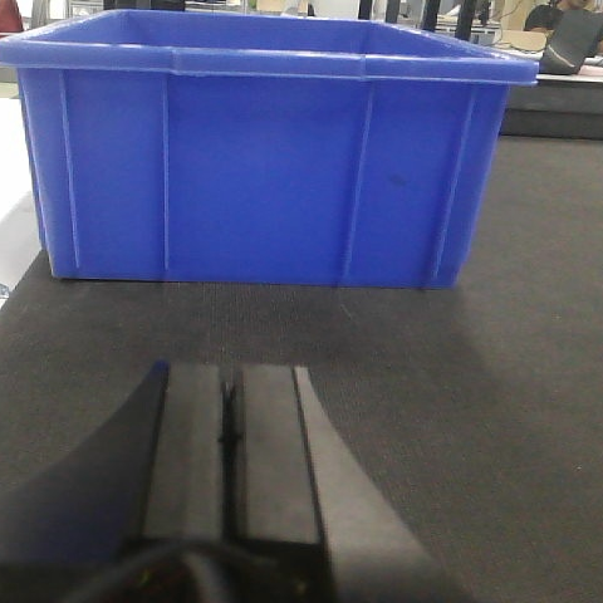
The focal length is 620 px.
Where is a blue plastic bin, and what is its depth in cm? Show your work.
Pixel: (254, 163)
Edge pixels: (25, 142), (491, 154)
Size in the image = sqrt((491 - 25)**2 + (154 - 142)**2) = 466 px
Physical size ~ 32.2 cm
Distance from the camera = focal length * physical size / size in the image = 620 * 32.2 / 466 = 42.8 cm
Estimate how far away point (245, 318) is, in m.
0.427
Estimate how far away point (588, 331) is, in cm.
43.4
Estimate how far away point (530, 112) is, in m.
0.987
